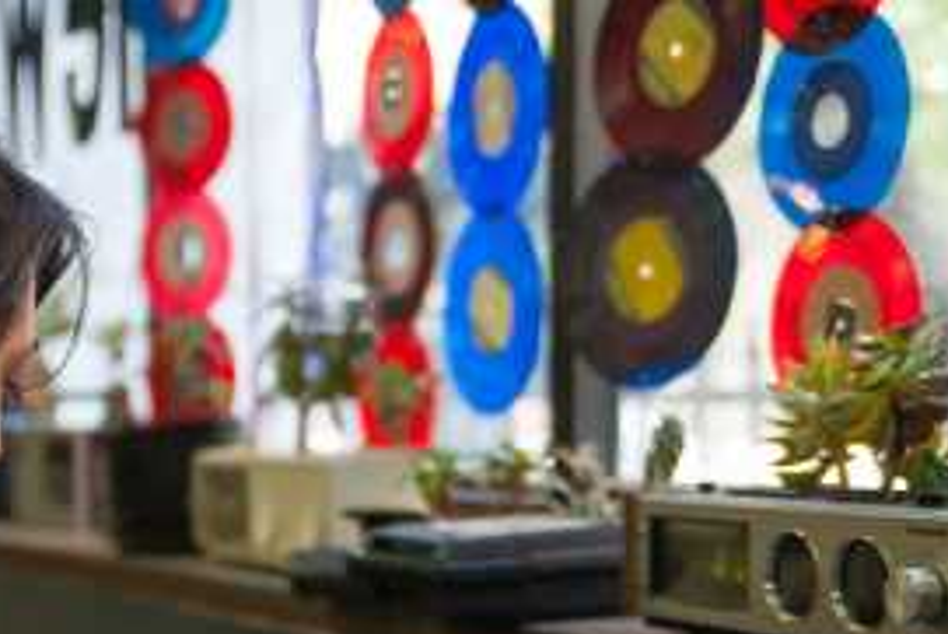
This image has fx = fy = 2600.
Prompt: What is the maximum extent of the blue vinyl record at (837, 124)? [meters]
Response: I make the blue vinyl record at (837, 124) about 0.17 m.

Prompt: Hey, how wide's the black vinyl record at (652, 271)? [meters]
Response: Just about 0.18 m.

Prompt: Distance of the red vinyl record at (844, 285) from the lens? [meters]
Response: I'd estimate 2.04 m.

